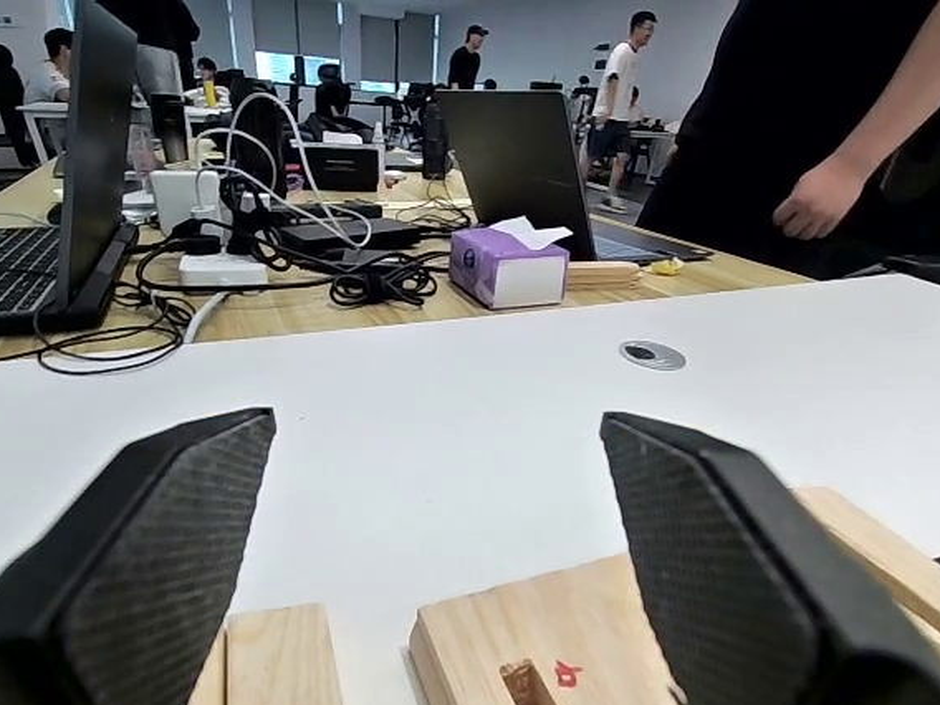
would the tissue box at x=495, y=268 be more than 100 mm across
nope
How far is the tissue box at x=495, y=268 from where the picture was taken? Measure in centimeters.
Close to 55.4 cm.
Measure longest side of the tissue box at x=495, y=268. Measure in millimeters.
It's 147 mm long.
